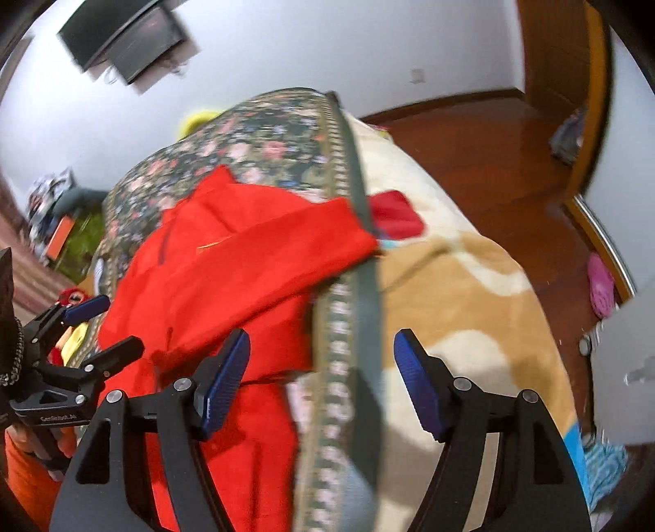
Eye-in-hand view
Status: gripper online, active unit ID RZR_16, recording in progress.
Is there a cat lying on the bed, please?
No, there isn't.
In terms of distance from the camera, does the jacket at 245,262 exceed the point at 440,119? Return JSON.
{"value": false}
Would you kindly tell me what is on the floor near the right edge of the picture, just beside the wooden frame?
A pink shoe or slipper
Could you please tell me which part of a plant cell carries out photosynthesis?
The chloroplast
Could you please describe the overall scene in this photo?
The photo shows a bedroom with a bed covered in patterned bedding and a red garment spread out on top. Black gripper jaws with blue tips reach in from the bottom, and more items are piled beside the bed. There is a reddish-brown wooden floor and a pale wall in the background.
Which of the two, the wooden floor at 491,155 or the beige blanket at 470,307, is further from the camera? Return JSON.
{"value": "wooden floor"}
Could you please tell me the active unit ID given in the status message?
The active unit ID is RZR_16.
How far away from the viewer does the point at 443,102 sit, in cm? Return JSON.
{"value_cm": 118}
